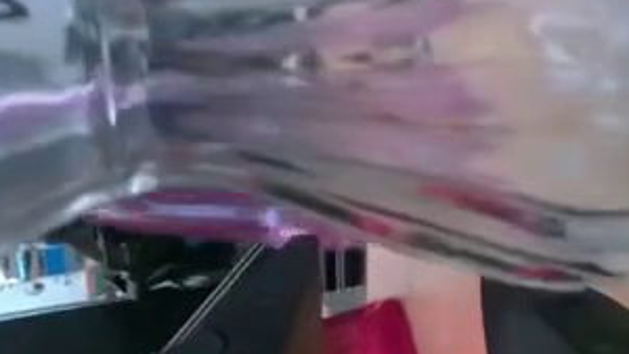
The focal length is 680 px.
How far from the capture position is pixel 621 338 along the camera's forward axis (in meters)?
0.067

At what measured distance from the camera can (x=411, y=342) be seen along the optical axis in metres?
0.234

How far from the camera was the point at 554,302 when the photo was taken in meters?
0.077

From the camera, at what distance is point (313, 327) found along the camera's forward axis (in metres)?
0.072

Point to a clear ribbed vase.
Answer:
(372,47)

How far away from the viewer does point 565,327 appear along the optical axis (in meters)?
0.071

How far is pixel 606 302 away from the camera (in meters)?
0.075

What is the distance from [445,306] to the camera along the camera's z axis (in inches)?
8.42
